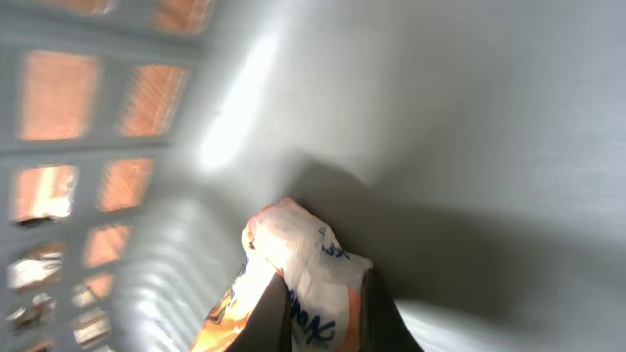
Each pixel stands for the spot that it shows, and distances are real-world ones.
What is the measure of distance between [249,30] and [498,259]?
0.321 ft

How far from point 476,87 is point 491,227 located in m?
0.04

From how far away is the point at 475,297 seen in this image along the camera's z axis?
0.09 m

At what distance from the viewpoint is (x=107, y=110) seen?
94mm

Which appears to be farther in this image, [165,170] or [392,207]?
[165,170]

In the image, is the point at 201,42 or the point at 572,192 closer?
the point at 572,192

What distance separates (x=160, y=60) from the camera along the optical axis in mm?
93

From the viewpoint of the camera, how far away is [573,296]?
0.07 m

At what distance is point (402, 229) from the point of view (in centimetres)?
9.3

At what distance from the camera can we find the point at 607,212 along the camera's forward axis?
68mm

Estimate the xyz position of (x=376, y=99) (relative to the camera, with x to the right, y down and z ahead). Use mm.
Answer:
(17, -22, 89)

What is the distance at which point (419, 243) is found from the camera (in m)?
0.09

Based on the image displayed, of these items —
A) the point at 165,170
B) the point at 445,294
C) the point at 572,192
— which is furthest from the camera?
the point at 165,170

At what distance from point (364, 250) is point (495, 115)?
0.05 meters

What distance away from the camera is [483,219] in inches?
3.18

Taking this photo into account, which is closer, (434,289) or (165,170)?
(434,289)

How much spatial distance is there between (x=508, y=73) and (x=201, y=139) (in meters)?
0.10

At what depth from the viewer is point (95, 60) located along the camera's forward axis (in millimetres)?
81

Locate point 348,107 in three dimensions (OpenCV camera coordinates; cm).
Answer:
(1.0, -2.1, 9.3)

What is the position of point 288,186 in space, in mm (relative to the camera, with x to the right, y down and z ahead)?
(-9, 3, 111)

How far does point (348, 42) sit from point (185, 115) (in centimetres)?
6.6

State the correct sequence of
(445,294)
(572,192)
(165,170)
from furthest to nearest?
(165,170) > (445,294) > (572,192)
